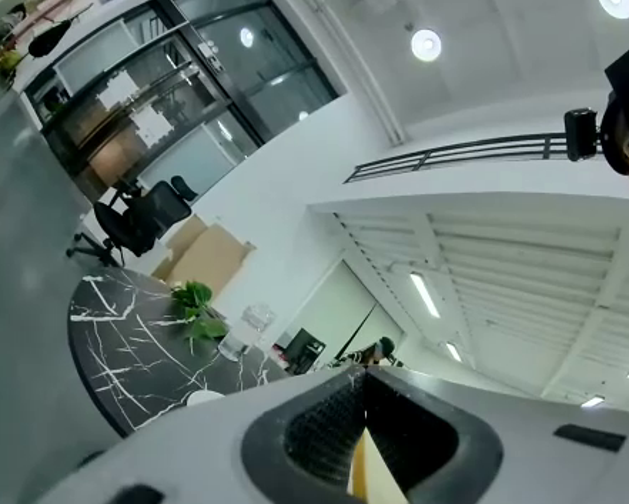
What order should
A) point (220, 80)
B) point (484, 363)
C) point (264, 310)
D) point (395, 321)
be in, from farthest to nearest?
point (395, 321) → point (484, 363) → point (220, 80) → point (264, 310)

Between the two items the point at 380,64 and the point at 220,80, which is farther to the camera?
the point at 380,64

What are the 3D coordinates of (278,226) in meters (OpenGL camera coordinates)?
(-0.573, 0.410, -3.493)

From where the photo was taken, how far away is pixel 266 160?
3287 mm

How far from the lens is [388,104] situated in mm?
3648

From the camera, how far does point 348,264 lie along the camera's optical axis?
4361 mm

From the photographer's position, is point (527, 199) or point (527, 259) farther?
point (527, 259)

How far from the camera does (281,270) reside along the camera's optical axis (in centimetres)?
358.6

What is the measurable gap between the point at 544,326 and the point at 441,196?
2473mm

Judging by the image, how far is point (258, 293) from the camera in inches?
135.41

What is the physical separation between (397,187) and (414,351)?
5642mm

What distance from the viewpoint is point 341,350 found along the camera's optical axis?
460.1cm

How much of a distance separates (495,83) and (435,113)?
1.24 metres

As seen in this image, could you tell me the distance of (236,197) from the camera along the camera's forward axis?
3159 mm

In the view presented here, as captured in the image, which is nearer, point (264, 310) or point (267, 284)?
point (264, 310)

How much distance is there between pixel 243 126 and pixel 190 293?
3458 mm

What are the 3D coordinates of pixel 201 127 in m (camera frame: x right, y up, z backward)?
(-1.802, 1.895, -3.041)

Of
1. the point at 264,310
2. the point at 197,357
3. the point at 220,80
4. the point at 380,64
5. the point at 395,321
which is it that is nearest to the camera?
the point at 197,357

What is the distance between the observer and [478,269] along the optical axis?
2.18 m

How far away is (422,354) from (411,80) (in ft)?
22.79

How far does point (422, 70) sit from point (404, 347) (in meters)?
7.13

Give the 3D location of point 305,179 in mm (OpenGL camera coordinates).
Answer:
(-167, 1233, -3616)

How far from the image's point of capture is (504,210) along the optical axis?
1.22 meters
